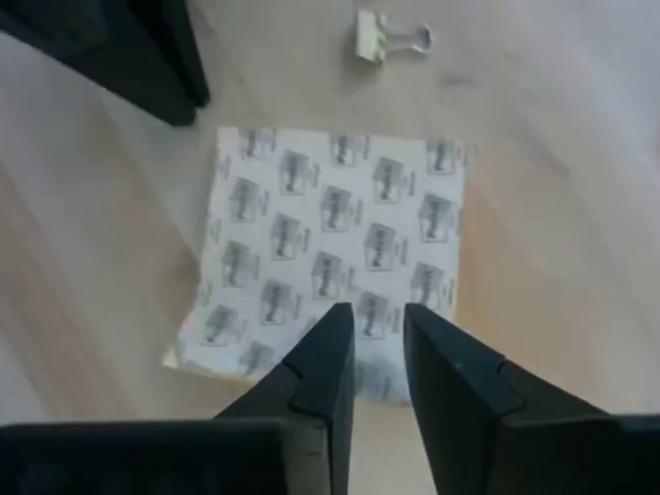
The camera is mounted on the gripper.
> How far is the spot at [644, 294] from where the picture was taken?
The camera is 13.2 centimeters from the spot at [644, 294].
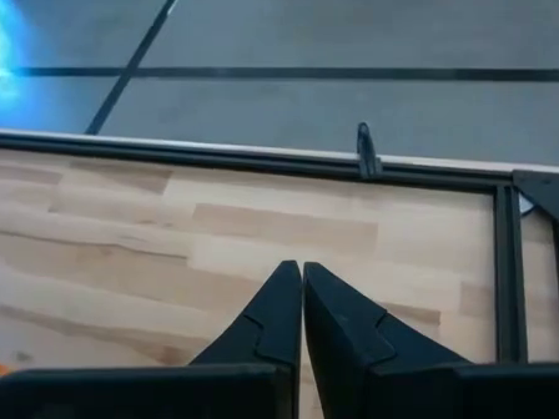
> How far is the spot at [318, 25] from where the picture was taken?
The camera is 220.8 centimeters from the spot at [318, 25].
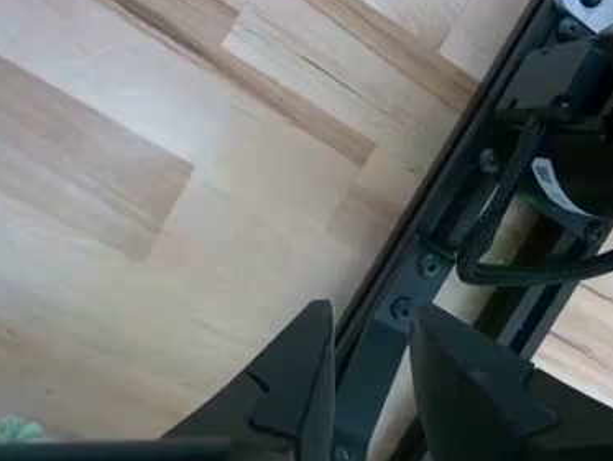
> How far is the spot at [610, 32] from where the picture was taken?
The camera is 11.6 centimeters from the spot at [610, 32].
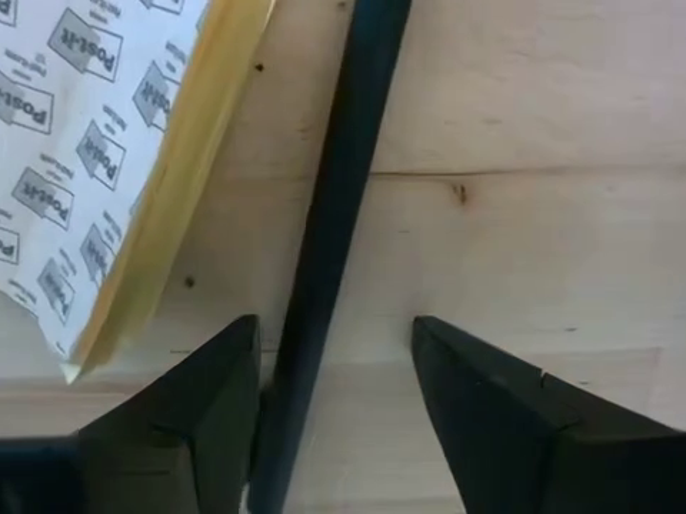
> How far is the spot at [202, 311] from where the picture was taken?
The camera is 10.2 centimeters from the spot at [202, 311].
